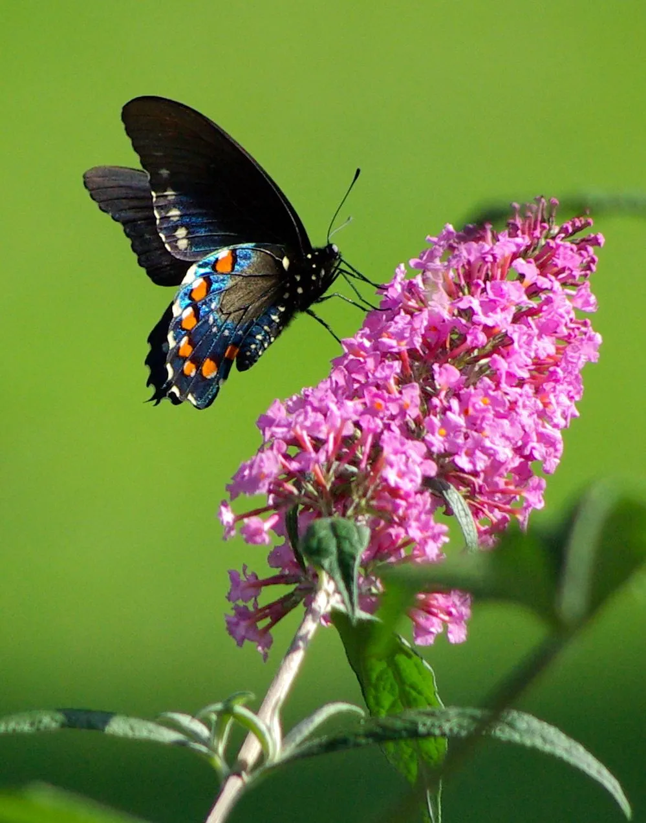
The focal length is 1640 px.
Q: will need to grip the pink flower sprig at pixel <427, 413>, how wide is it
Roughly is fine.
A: 5 cm
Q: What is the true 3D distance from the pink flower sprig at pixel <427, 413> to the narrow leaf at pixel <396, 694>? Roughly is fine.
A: 6 cm
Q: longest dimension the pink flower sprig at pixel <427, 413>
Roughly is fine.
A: 11 cm
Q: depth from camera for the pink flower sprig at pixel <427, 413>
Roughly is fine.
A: 33 cm
